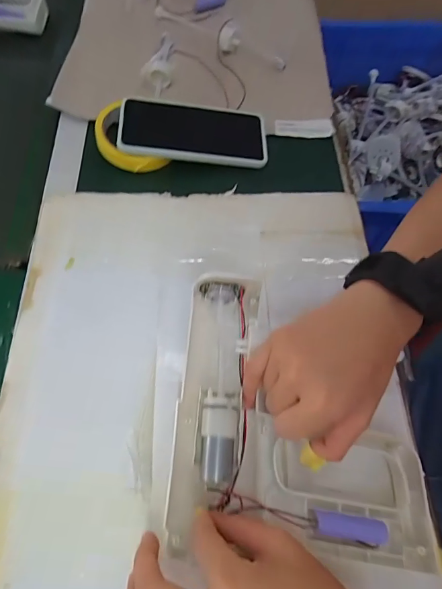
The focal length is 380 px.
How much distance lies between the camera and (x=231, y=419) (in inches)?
10.93

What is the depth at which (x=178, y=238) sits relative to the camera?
0.386 m

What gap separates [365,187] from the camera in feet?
1.925

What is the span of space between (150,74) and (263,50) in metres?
0.185

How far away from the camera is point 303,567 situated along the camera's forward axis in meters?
0.210

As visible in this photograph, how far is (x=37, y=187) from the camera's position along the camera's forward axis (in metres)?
0.662

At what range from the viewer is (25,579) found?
0.258 meters

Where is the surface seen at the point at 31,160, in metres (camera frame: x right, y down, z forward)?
(-0.327, -0.232, 0.639)

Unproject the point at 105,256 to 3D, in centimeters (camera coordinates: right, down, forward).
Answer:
(-11.7, -3.9, 37.5)

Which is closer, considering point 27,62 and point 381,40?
point 27,62

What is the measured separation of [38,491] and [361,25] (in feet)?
2.601

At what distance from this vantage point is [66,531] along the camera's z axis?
0.276 meters

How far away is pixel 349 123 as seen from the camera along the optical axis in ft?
1.884

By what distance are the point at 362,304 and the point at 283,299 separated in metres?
0.105

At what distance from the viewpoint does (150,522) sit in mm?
276

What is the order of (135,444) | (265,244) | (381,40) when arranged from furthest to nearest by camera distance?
(381,40), (265,244), (135,444)

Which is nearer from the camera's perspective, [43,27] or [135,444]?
[135,444]

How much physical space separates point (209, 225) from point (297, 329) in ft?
0.573

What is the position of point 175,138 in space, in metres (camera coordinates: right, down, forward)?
(-0.055, -0.190, 0.450)

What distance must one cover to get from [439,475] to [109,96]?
641 mm

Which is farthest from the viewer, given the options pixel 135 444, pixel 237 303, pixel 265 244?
pixel 265 244

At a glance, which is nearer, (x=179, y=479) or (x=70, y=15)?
(x=179, y=479)

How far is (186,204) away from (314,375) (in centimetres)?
24.1
